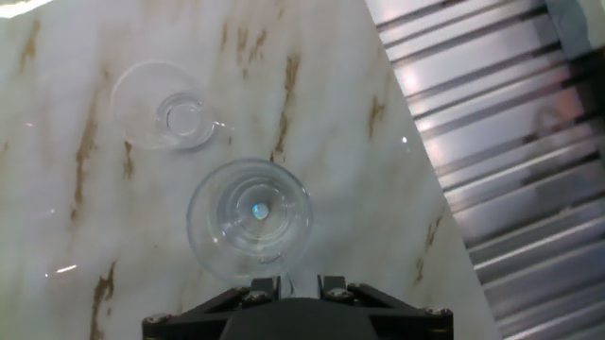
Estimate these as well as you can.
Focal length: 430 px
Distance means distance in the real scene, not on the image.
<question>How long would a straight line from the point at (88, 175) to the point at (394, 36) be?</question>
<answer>I get 0.344 m.</answer>
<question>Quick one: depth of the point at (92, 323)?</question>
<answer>Roughly 0.428 m from the viewpoint.</answer>
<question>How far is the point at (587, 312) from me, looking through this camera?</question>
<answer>It's roughly 0.445 m from the lens.</answer>
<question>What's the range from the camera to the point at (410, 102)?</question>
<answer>0.445 m, roughly.</answer>
